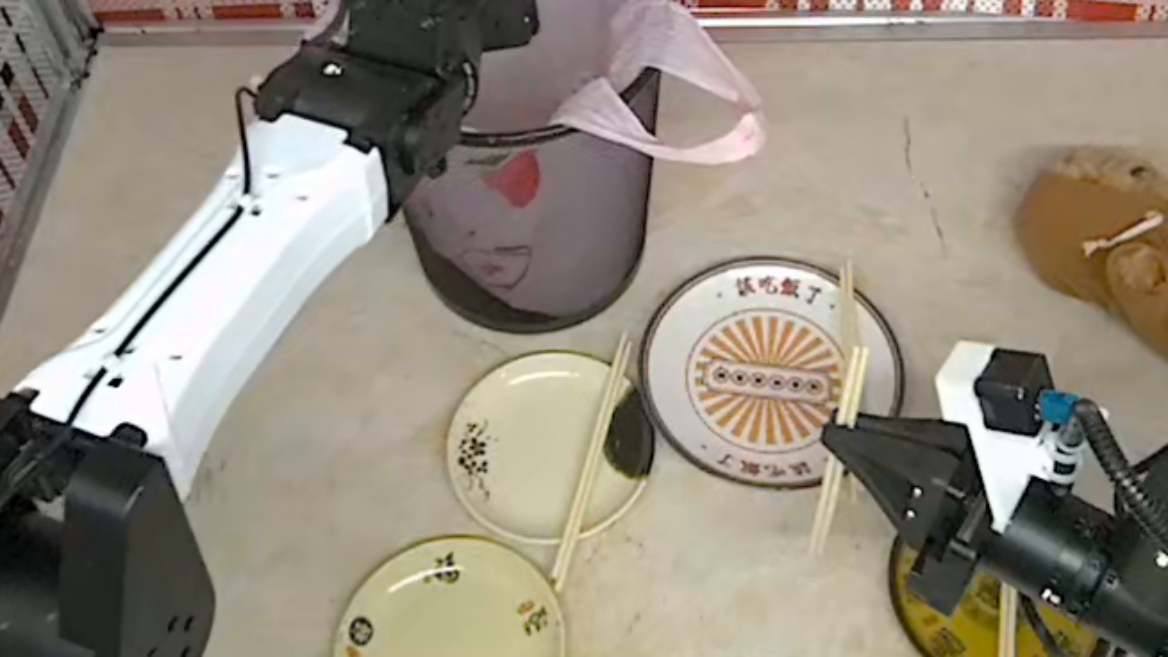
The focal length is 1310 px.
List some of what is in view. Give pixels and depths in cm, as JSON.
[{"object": "brown teddy bear plush", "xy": [1113, 229], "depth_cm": 96.6}]
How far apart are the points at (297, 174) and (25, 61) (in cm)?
77.0
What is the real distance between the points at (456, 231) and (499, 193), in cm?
5.8
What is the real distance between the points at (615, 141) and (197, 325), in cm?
33.5
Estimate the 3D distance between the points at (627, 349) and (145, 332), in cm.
52.5
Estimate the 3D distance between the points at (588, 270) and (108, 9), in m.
0.571
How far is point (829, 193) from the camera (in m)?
1.123
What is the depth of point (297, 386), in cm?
101.2
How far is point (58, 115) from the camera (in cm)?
124.5
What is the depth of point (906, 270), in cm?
107.3
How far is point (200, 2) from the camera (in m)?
1.271
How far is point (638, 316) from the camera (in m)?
1.033
